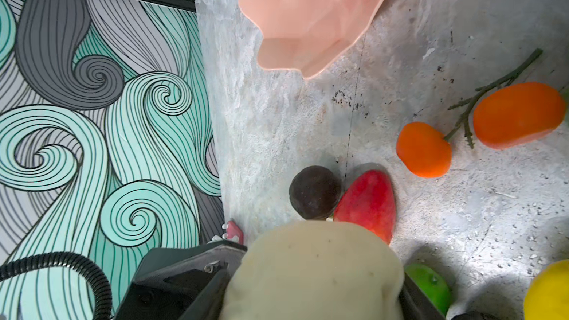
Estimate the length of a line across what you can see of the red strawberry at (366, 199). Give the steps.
Real size ≈ 4.8 cm
Opposite edges: (346, 191), (395, 212)
Size in the image = √((395 - 346)² + (212 - 191)²) = 53 px
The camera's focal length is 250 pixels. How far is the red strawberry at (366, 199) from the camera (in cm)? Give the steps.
Distance from the camera = focal length · real size / size in the image = 250 · 4.8 / 53 = 22.6 cm
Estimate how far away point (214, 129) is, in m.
0.652
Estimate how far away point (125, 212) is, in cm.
57.0
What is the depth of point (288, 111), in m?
0.373
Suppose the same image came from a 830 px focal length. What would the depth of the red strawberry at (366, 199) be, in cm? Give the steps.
Distance from the camera = focal length · real size / size in the image = 830 · 4.8 / 53 = 75.2 cm
